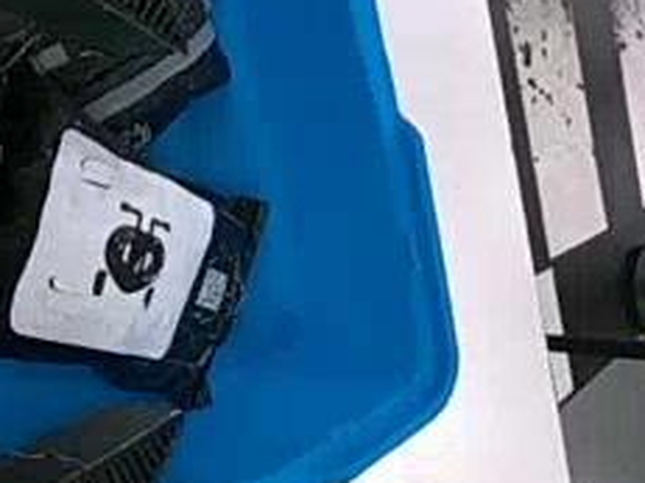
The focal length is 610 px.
What is the depth value of the surface at x=283, y=110 in centimetres? Answer in JSON. Answer: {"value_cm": 27}
Tell which is farther away: the white-labelled packet at x=129, y=261 or the surface at x=635, y=328. Answer in JSON. Answer: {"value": "surface at x=635, y=328"}
Quick one: the surface at x=87, y=347 or the surface at x=414, y=199, which is farther out from the camera? Answer in JSON. Answer: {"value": "surface at x=414, y=199"}
The surface at x=462, y=188 is how far from the camera in centimetres? Answer in JSON. Answer: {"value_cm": 37}
If I'm looking through this camera, how far away is the surface at x=420, y=62 in centimetres? Answer in JSON. Answer: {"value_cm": 35}
i need the depth for the surface at x=481, y=283
Give it in centimetres. Answer in JSON. Answer: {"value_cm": 38}
distance from the surface at x=283, y=110 to the white-labelled packet at x=129, y=261 in centimetres? Answer in JSON. Answer: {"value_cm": 11}
